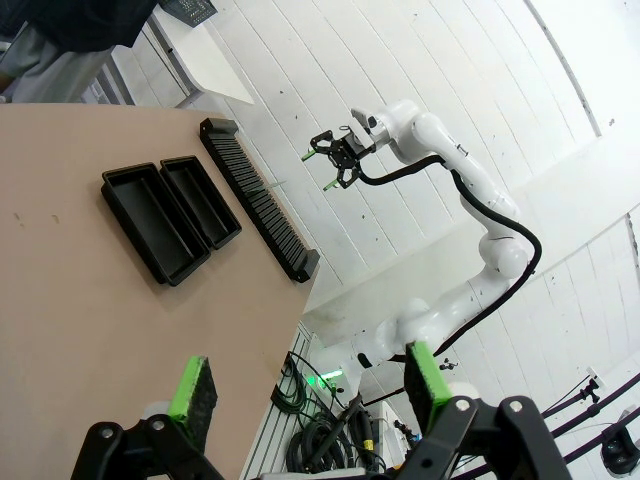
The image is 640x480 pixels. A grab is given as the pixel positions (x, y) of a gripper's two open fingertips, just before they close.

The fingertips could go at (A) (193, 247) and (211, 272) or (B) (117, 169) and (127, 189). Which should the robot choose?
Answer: B

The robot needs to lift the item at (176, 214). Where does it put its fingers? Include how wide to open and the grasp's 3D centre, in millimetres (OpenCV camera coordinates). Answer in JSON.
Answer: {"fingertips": [[174, 260], [192, 288]], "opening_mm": 51, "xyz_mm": [-206, 45, 525]}

